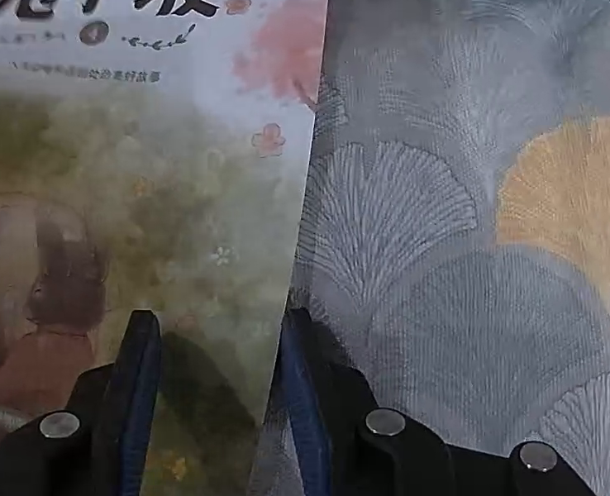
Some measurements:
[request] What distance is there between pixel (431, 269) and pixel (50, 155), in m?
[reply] 0.110 meters
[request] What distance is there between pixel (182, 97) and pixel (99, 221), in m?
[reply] 0.042 meters
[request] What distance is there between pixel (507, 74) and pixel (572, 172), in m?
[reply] 0.032 meters
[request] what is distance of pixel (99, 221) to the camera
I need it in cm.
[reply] 13.0 centimeters
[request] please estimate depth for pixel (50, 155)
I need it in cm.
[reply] 13.4 centimeters
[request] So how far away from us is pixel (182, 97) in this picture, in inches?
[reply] 5.4 inches
